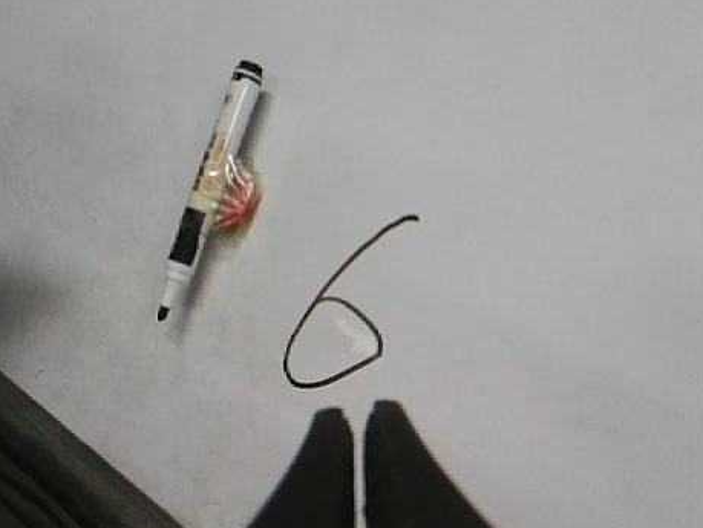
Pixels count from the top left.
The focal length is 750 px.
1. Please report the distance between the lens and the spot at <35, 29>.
About 54.1 centimetres
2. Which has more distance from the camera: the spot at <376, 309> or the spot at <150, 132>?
The spot at <150, 132>
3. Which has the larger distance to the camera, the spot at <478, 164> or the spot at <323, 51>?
The spot at <323, 51>
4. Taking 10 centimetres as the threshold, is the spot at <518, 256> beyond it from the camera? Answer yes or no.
Yes
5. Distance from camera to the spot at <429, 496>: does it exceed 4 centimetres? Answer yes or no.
Yes
